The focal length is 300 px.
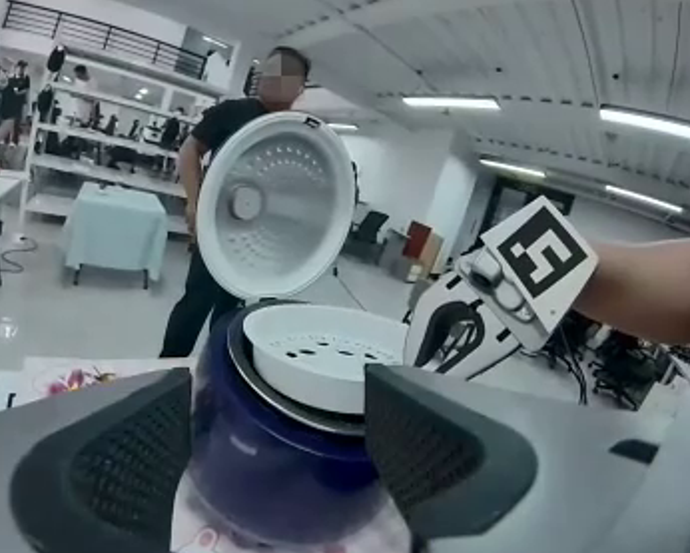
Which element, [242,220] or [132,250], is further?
[132,250]

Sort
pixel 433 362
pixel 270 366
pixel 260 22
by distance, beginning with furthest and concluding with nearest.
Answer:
pixel 260 22 → pixel 433 362 → pixel 270 366

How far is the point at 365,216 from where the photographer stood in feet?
17.592

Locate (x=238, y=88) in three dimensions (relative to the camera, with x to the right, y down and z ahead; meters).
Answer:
(-1.249, -2.319, 3.118)

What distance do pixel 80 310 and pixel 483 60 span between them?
162.23 inches

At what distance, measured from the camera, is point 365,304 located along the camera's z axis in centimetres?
362.3

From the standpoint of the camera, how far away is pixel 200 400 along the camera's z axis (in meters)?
0.283

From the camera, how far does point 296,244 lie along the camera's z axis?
460 millimetres

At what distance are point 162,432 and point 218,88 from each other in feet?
12.858

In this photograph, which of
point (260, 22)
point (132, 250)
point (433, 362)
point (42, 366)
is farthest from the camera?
point (260, 22)

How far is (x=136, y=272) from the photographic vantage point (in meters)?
2.150

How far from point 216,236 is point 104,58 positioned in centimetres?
351.6

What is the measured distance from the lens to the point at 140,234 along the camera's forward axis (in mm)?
1780

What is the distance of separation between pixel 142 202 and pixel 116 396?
2343 millimetres

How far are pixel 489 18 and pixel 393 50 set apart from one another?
1.234 metres

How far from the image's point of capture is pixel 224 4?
2355 mm

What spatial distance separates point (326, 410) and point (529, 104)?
4330mm

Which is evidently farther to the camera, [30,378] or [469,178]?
[469,178]

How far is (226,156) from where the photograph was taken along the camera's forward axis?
0.303m

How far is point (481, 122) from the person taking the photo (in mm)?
4309

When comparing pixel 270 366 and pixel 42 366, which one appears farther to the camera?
pixel 42 366

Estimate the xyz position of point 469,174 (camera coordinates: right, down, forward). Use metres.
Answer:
(2.326, -1.768, 5.326)

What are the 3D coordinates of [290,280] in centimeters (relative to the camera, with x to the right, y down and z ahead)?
(-8.4, 0.7, 47.0)
